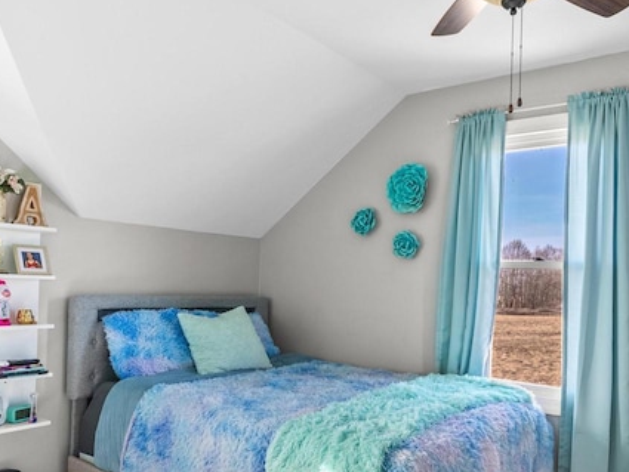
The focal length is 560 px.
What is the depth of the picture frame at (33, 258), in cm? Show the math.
Opposite edges: (14, 259), (47, 259)
Physical span ≈ 16.6 cm
Span in the image = 47 − 14 = 33 px
Distance from the camera = focal length × physical span / span in the image = 560 × 16.6 / 33 = 281.7 cm
